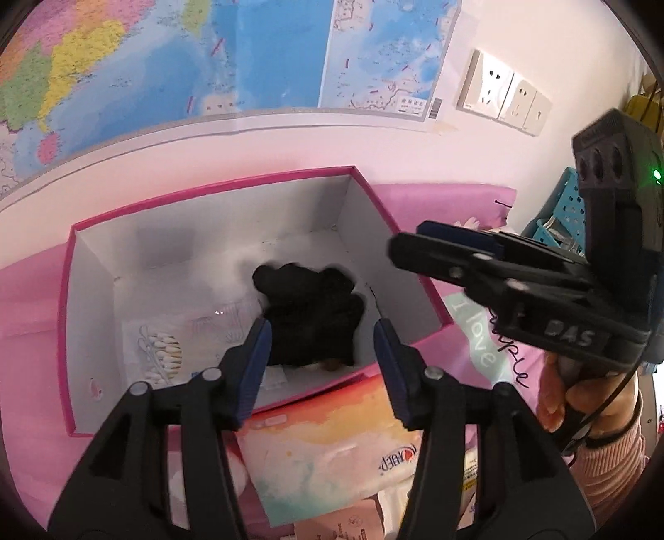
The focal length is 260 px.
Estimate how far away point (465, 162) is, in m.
0.327
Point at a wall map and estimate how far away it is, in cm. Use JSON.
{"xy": [257, 54], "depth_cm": 15.0}
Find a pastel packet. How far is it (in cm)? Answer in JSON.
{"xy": [332, 440], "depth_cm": 13.9}
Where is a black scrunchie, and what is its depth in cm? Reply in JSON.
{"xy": [309, 320], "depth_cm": 20.0}
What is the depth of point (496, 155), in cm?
33.2
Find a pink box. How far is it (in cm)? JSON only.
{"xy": [419, 286], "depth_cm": 19.0}
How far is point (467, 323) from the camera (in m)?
0.258
